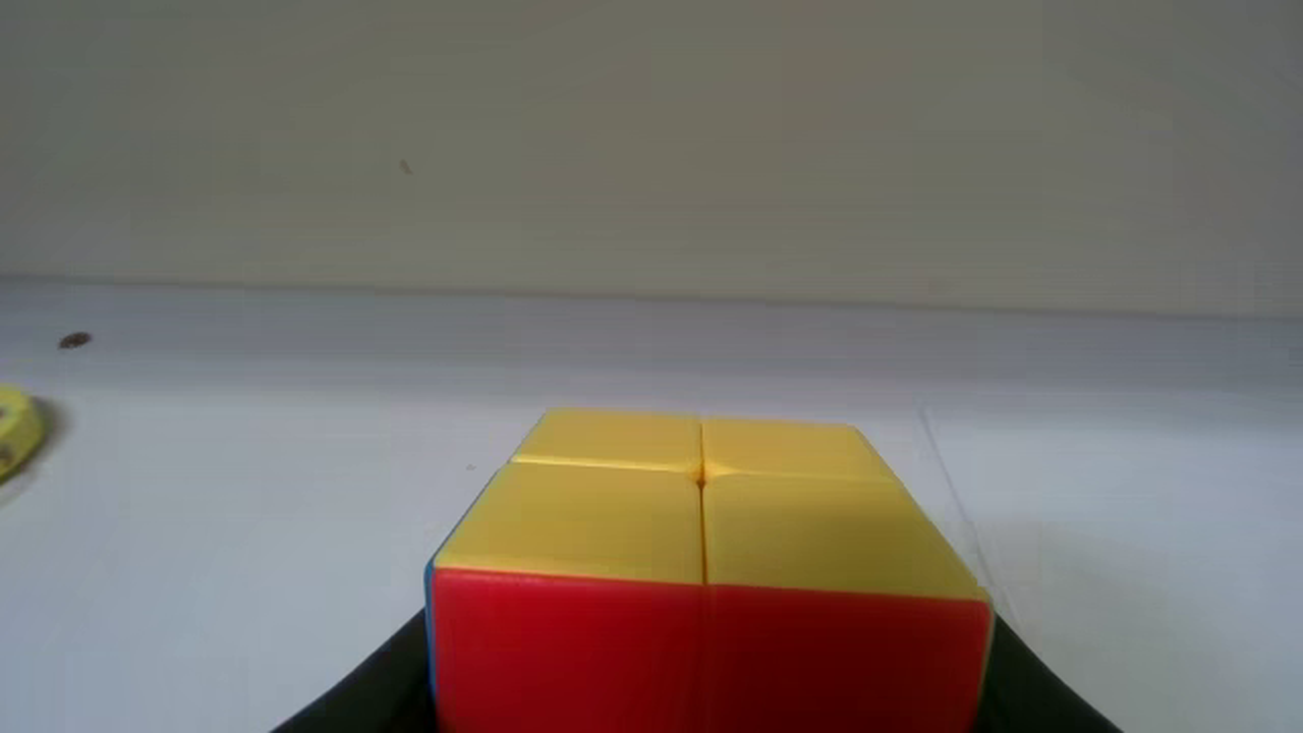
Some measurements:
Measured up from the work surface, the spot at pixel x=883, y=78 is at 7.9 centimetres.
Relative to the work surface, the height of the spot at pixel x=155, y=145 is 5.6 centimetres.
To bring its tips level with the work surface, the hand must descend 4.0 centimetres.
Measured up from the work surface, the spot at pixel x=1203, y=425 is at 0.0 centimetres.
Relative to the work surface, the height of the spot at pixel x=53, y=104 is 6.7 centimetres.
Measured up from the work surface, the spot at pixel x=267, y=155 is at 5.4 centimetres.
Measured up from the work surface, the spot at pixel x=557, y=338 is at 0.0 centimetres.
